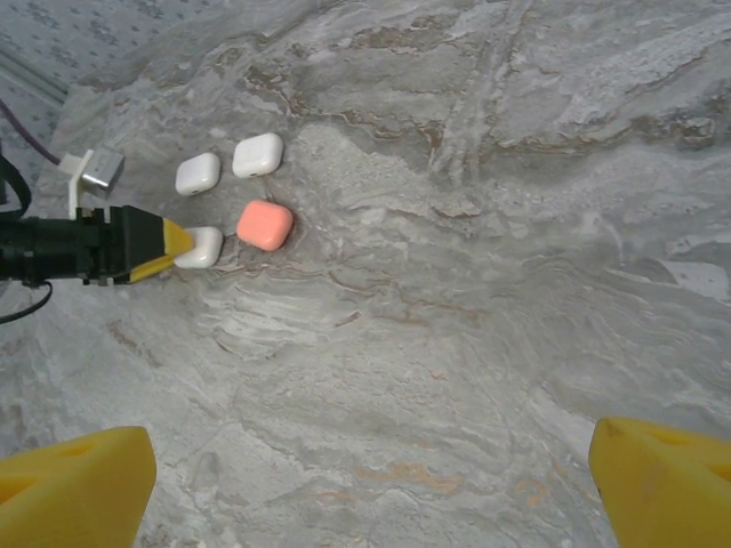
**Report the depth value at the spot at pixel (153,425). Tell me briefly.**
The z-distance from the camera to the spot at pixel (153,425) is 43.3cm.

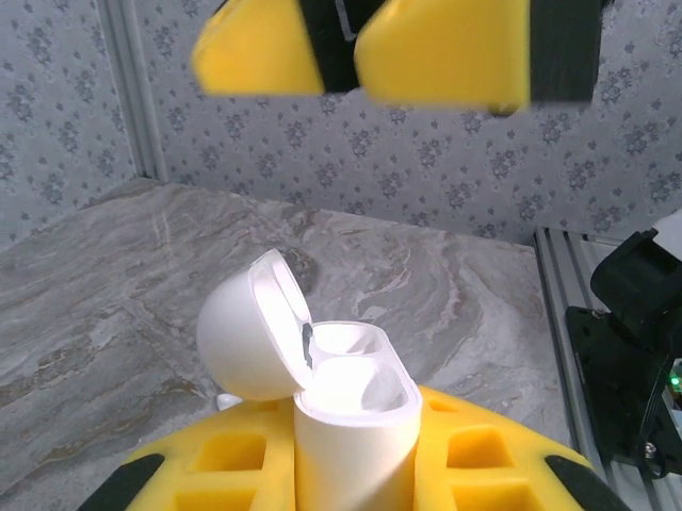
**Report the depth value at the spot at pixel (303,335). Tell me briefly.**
The z-distance from the camera to the spot at pixel (303,335) is 8.0cm.

